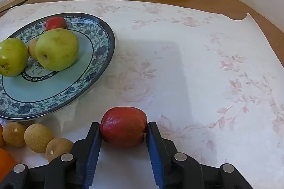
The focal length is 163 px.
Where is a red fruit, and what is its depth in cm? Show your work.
Location: (124, 131)
Edges: (100, 123), (145, 130)
Apparent span = √((145 - 100)² + (130 - 123)²) = 46 px
Actual span ≈ 3.2 cm
Distance = focal length × actual span / apparent span = 163 × 3.2 / 46 = 11.3 cm
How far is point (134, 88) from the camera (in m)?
0.15
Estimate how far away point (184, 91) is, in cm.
15.0
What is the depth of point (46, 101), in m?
0.14
